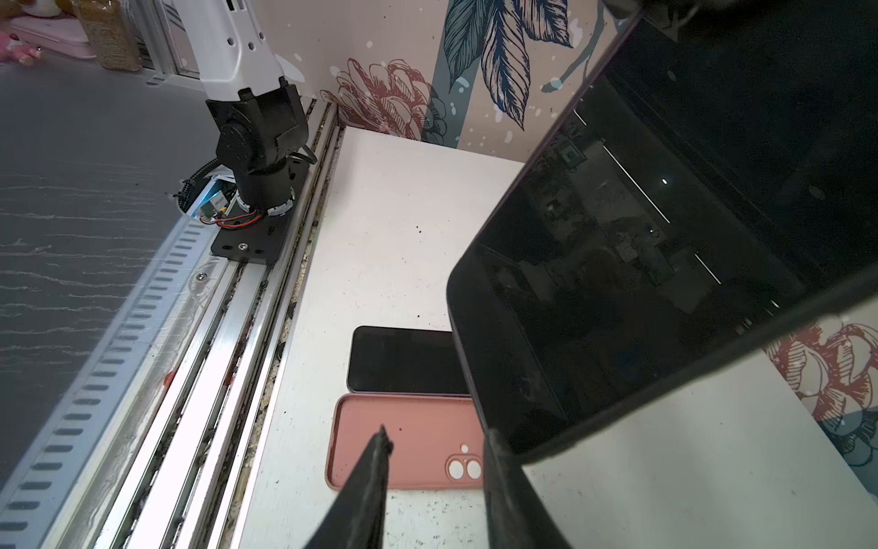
(1) what sideways move puts the gripper in line with the pink case at pixel (431,426)?
Solution: I'd say 3 mm left.
(2) How far apart sideways are the gripper tips and the dark phone at pixel (400,361), and in what direction?
Solution: I'd say 37 mm left.
(3) Determine if the end effector, advanced 200 mm along its pointing direction, would still be short of the pink case at pixel (431,426). Reply YES or NO.
Solution: NO
(4) Tell me the along-axis distance from the gripper's tips to the dark phone at pixel (400,361).
Solution: Around 196 mm to go.
